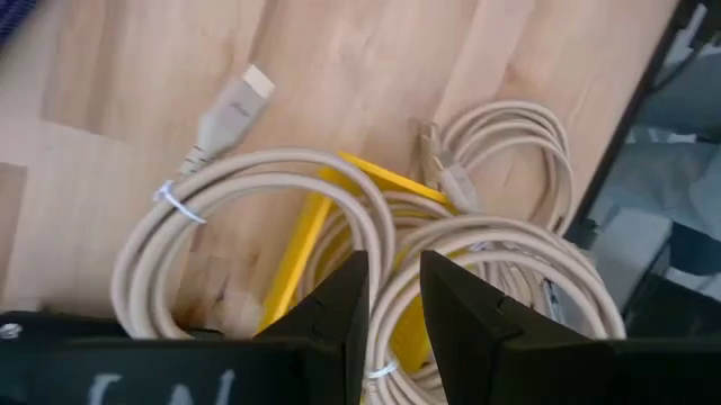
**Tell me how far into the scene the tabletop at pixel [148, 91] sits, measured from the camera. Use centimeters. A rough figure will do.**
21 centimeters

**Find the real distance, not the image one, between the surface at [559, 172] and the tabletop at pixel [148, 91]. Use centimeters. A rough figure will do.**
34 centimeters

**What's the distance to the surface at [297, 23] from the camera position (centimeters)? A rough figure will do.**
23 centimeters

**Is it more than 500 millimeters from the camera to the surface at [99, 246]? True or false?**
false

